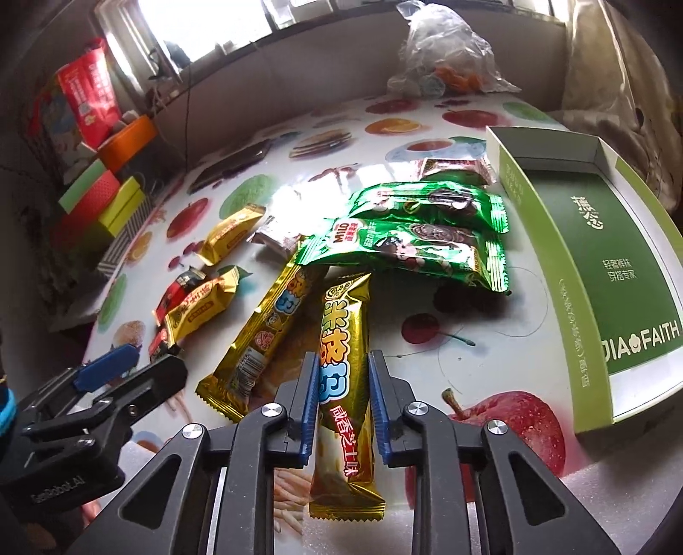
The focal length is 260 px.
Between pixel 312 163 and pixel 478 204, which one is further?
pixel 312 163

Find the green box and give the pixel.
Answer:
(606, 239)

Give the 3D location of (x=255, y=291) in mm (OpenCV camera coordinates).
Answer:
(-65, 1, 194)

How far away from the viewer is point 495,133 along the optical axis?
17.8cm

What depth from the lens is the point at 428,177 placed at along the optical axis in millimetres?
194

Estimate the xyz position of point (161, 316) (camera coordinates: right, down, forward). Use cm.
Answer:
(-16.2, 2.3, 19.9)

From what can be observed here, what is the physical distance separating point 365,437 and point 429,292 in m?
0.091

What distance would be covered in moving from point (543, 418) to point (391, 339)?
0.096 metres

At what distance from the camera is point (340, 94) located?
0.458 m

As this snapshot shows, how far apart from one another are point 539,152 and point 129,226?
26.87 inches

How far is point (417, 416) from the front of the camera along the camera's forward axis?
0.240 ft

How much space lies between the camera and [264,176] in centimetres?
31.8

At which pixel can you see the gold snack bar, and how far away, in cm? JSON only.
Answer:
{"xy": [345, 384], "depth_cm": 10.5}

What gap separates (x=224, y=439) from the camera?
0.217ft

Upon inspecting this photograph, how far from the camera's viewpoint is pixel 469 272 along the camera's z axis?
0.434ft

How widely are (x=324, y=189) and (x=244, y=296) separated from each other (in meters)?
0.133

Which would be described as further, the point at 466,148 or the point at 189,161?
the point at 189,161

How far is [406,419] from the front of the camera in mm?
74

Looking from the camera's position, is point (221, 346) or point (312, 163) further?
point (312, 163)
